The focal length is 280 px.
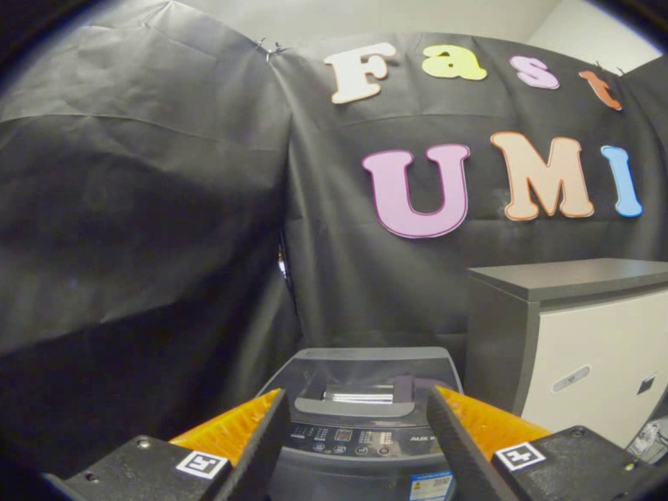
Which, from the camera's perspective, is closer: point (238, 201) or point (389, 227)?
point (238, 201)

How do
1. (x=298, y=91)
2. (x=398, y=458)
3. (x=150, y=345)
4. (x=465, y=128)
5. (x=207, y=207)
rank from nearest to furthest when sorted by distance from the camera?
(x=398, y=458) < (x=150, y=345) < (x=207, y=207) < (x=465, y=128) < (x=298, y=91)

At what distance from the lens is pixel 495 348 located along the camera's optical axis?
1.099 ft

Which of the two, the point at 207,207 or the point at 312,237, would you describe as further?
the point at 312,237

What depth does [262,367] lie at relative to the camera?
0.566 meters

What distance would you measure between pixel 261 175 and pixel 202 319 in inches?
15.22

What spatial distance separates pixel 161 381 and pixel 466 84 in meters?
1.074

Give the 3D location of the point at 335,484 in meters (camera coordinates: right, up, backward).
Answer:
(-0.009, -0.344, -0.243)

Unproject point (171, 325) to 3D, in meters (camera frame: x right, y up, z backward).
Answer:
(-0.270, -0.132, -0.394)

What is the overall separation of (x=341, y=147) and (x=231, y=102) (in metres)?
0.326

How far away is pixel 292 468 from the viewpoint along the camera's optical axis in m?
0.276

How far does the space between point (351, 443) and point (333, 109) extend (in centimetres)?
86.7

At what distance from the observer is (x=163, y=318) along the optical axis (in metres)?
0.380

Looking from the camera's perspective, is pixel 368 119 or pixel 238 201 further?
pixel 368 119

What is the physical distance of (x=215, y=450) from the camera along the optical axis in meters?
0.072

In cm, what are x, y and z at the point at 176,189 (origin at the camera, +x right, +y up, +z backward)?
(-26.7, 12.4, -41.9)

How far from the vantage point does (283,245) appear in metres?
0.729

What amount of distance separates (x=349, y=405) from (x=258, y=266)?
1.294 feet

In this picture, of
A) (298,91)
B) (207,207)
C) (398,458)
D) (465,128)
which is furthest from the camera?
(298,91)

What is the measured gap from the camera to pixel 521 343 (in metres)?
0.252

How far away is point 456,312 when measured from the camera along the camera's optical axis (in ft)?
2.047

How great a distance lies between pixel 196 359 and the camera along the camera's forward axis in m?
0.431

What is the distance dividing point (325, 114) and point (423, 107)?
0.883 feet
